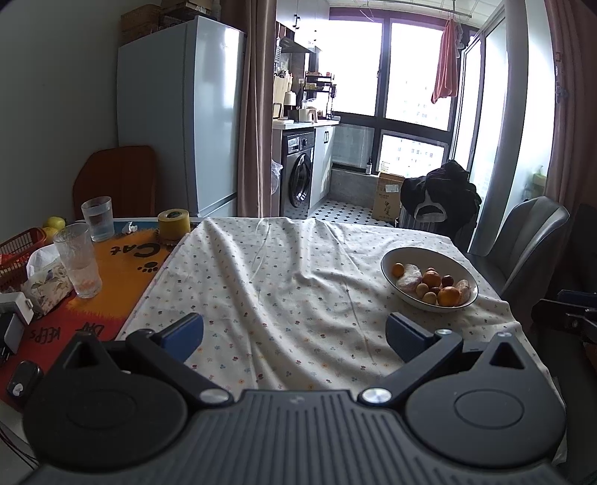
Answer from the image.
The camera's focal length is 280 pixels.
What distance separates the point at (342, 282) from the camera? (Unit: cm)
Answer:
Around 52 cm.
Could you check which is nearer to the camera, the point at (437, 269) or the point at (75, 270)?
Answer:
The point at (75, 270), it seems.
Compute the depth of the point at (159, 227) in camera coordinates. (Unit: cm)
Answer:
The point at (159, 227) sits about 63 cm away.
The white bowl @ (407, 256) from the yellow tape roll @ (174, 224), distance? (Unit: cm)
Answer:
That's roughly 54 cm.
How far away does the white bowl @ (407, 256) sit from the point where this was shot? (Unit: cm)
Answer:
Maybe 57 cm.
